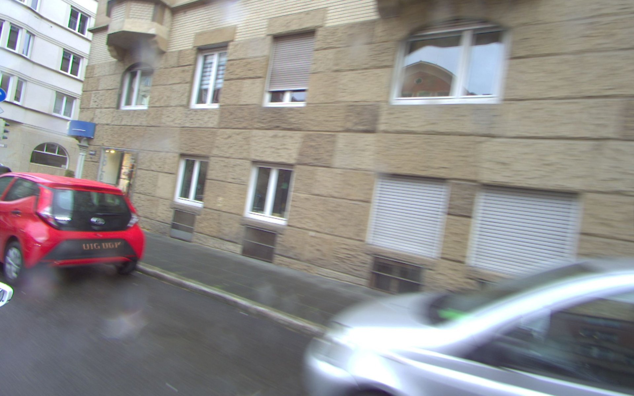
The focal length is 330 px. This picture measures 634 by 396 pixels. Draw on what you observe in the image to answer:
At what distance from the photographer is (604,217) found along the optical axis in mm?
4742

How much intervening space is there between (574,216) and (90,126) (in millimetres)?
14950

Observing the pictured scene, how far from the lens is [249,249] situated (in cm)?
833

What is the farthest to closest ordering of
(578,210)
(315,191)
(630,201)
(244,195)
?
(244,195) > (315,191) > (578,210) > (630,201)

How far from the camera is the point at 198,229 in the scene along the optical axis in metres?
9.05

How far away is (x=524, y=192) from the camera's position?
5.38m

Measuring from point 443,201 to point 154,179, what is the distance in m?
8.67

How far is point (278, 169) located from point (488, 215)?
469 centimetres

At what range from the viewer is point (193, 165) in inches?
409

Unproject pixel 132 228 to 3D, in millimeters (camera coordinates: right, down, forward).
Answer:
(-3014, 340, 5279)

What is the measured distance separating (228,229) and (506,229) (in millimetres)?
6273

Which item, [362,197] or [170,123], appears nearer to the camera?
[362,197]

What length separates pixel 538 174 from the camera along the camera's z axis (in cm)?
517

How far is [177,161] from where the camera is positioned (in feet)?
32.3

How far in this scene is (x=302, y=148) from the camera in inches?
296

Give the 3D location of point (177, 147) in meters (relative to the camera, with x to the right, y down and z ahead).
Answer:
(-4.27, -1.74, 9.85)

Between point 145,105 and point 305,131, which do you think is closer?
point 305,131

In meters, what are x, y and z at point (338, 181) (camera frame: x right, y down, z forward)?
(0.43, -0.53, 6.98)

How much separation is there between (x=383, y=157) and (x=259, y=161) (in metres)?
3.25

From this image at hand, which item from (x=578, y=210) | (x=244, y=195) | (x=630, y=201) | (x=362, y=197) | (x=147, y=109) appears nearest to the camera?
(x=630, y=201)

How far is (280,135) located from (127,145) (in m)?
6.65

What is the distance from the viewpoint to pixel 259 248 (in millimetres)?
8153

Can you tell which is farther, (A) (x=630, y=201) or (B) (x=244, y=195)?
(B) (x=244, y=195)
